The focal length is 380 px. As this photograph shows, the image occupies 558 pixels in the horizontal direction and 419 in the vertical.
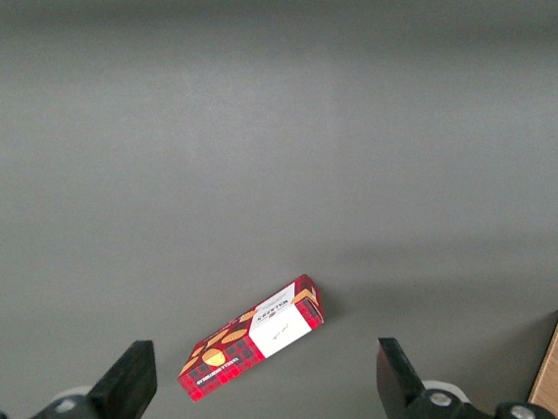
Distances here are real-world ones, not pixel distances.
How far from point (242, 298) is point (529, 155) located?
45.5 centimetres

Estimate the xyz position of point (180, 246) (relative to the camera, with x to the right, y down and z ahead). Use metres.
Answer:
(-0.142, 0.055, 0.558)

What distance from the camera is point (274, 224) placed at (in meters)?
0.55

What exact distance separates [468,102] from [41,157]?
60.1 cm

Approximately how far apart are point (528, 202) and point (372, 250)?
23.0 cm

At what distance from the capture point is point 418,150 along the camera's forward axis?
0.52 m

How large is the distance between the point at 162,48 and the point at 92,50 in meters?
0.10

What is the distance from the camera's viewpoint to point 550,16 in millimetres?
493

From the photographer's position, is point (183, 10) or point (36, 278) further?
point (36, 278)

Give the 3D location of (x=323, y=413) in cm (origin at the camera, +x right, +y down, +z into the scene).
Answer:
(6.9, 31.9, 58.2)

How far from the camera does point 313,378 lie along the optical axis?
573 millimetres

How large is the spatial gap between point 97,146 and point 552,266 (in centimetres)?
67.5

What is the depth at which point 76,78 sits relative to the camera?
0.54 meters

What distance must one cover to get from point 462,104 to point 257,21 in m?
0.30

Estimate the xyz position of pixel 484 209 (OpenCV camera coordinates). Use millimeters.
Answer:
(293, 0, 529)

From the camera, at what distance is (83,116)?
541 mm

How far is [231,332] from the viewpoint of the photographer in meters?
0.57

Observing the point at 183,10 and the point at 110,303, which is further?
the point at 110,303

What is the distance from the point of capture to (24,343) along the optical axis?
0.59 metres

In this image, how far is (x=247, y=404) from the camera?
0.58 m
